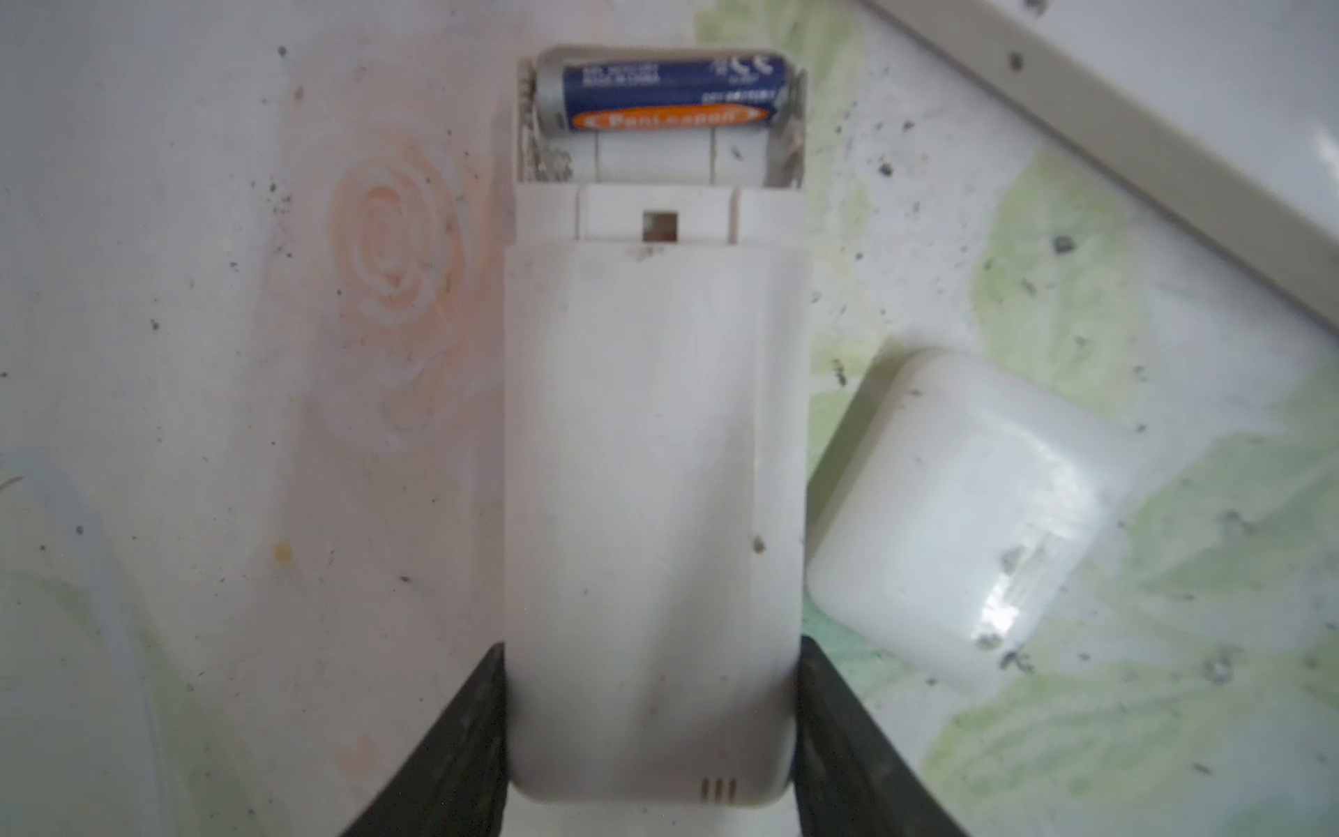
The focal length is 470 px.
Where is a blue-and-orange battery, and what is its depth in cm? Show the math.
Position in the image: (597, 88)
Edge pixels: (535, 90), (789, 90)
Size in the image = 789 - 535 = 254 px
True size ≈ 4.4 cm
Distance from the camera = focal length · true size / size in the image = 470 · 4.4 / 254 = 8.1 cm
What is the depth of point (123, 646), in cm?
15.0
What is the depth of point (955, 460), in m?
0.083
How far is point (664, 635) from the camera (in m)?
0.079
